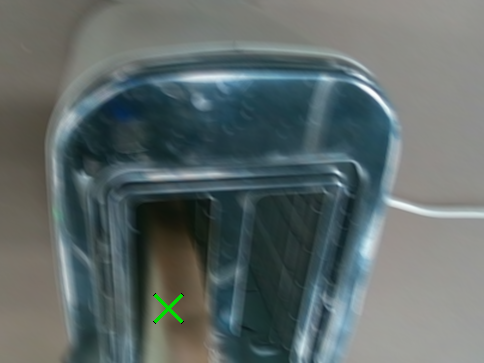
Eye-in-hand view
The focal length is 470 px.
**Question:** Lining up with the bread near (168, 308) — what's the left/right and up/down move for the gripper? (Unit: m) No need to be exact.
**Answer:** 0.00 m to the right, then 0.02 m up

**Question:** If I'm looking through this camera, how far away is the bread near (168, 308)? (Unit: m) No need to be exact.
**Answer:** 0.15 m

